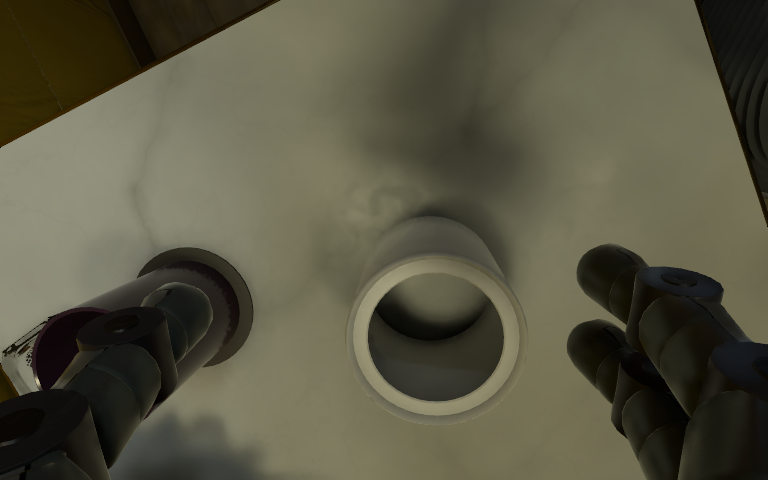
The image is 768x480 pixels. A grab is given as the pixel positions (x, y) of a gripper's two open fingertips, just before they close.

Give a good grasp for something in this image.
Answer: [[479, 321], [534, 317]]

